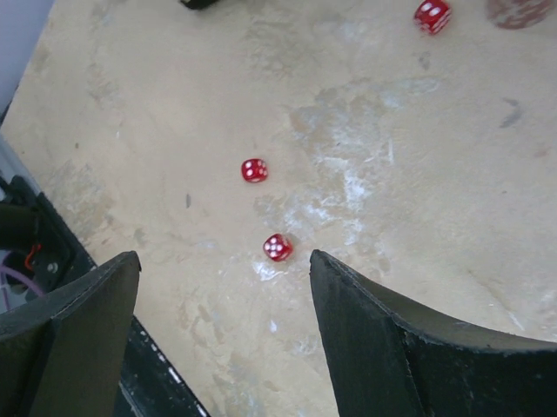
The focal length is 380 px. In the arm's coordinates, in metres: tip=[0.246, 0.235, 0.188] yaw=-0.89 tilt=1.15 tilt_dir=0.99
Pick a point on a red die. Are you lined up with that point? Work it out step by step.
Red die: pixel (434, 23)
Spot straight below the gripper: (350, 292)
Offset right in the picture ≈ 0.083 m
Offset up in the picture ≈ 0.181 m
Picture right, in the arm's axes = (cos(yaw), sin(yaw)) = (cos(-0.89), sin(-0.89)) = (0.629, -0.777)
Picture up, in the arm's axes = (-sin(yaw), cos(yaw)) = (0.777, 0.629)
Move = offset right × picture right + offset up × picture up = 0.083 × (0.629, -0.777) + 0.181 × (0.777, 0.629) = (0.193, 0.049) m
Target = tip + move = (0.246, 0.235) + (0.193, 0.049) = (0.439, 0.284) m
Distance to move = √(0.193² + 0.049²) = 0.199 m
Lined up (within 0.02 m)? 0.199 ≥ 0.02, so no
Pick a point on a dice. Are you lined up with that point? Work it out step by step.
Dice: pixel (252, 165)
Spot straight below the gripper: (350, 292)
Offset right in the picture ≈ -0.068 m
Offset up in the picture ≈ 0.109 m
Picture right, in the arm's axes = (cos(yaw), sin(yaw)) = (cos(-0.89), sin(-0.89)) = (0.629, -0.777)
Picture up, in the arm's axes = (-sin(yaw), cos(yaw)) = (0.777, 0.629)
Move = offset right × picture right + offset up × picture up = -0.068 × (0.629, -0.777) + 0.109 × (0.777, 0.629) = (0.042, 0.121) m
Target = tip + move = (0.246, 0.235) + (0.042, 0.121) = (0.288, 0.356) m
Distance to move = √(0.042² + 0.121²) = 0.128 m
Lined up (within 0.02 m)? 0.128 ≥ 0.02, so no
